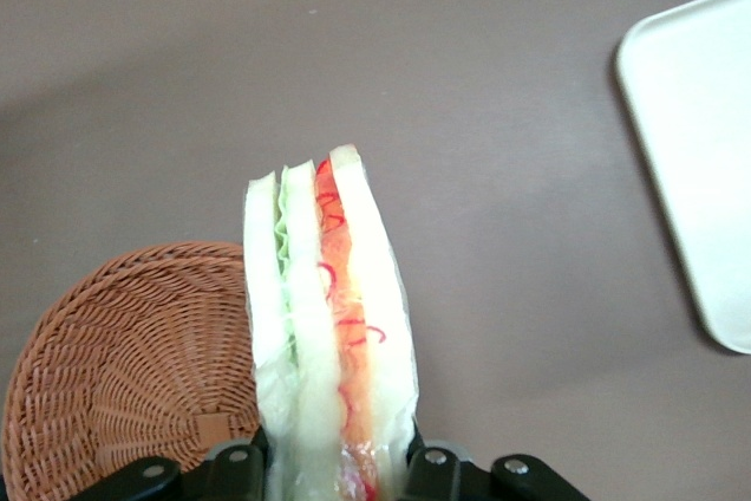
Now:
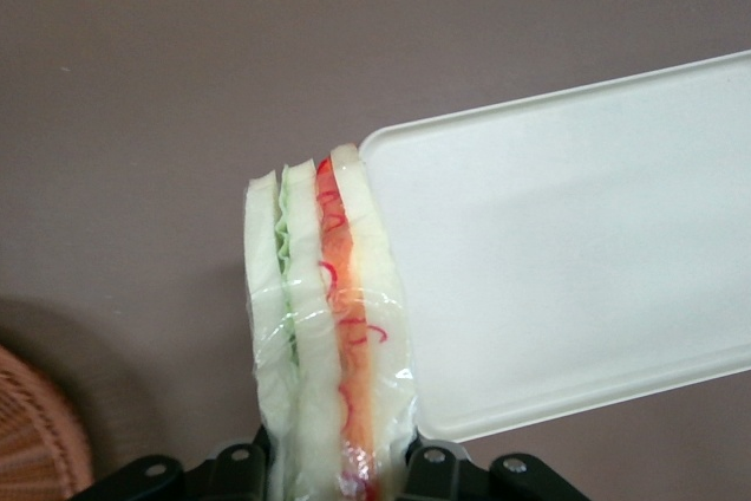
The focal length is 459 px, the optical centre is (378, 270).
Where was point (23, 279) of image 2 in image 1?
hidden
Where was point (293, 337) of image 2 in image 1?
moved
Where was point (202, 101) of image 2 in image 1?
[448, 19]
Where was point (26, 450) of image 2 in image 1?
hidden
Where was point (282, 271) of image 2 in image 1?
moved
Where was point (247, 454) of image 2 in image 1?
on the gripper
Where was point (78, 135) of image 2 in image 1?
[330, 69]
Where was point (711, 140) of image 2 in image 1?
out of view
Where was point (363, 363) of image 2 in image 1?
moved
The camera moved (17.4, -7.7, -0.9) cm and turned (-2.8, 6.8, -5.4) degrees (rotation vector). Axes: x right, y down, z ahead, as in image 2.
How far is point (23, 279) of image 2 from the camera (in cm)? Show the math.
Match in image 1: hidden, so can't triangulate
Estimated depth ≈ 36.6 cm
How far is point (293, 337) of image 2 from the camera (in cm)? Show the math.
Match in image 1: it moved, so can't triangulate
Estimated depth ≈ 14.2 cm
